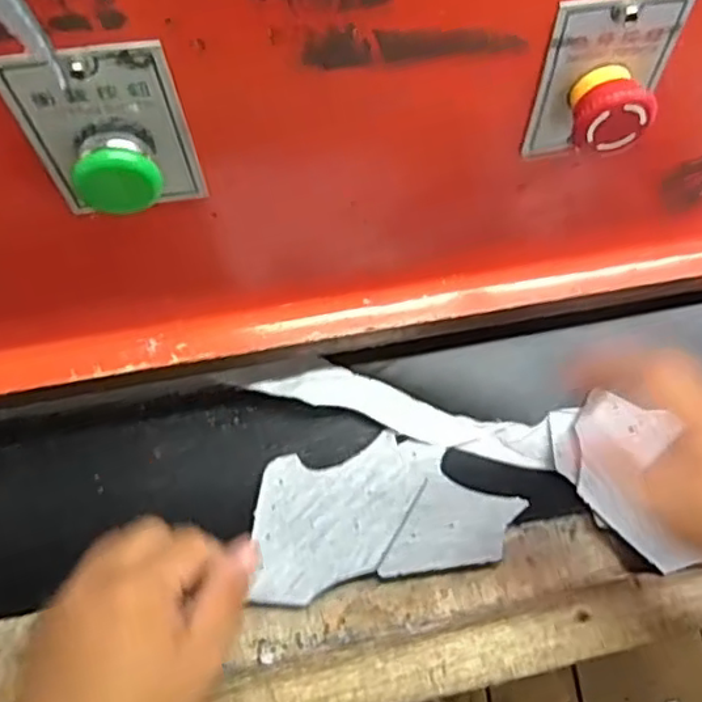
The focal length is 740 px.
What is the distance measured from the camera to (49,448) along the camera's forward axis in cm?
52.4

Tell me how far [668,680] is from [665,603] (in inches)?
36.95

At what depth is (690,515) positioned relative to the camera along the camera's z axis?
1.027ft

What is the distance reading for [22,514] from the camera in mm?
510

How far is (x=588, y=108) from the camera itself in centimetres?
31.4

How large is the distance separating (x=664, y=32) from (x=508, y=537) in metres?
0.32

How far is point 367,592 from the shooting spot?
468mm

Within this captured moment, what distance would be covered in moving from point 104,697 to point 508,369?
318 mm

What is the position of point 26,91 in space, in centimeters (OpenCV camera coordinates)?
(-11.7, -9.6, 28.9)

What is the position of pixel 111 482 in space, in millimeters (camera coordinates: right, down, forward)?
(-156, 89, 517)

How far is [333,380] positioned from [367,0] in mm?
284

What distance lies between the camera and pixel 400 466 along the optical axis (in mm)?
508

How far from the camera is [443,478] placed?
0.50 m

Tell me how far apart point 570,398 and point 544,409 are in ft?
0.07

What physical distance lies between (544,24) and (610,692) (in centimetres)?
122.0

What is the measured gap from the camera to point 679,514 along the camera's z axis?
0.32 meters

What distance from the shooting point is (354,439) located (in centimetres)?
52.1

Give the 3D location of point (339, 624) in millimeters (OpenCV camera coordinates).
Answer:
(-4, 169, 460)
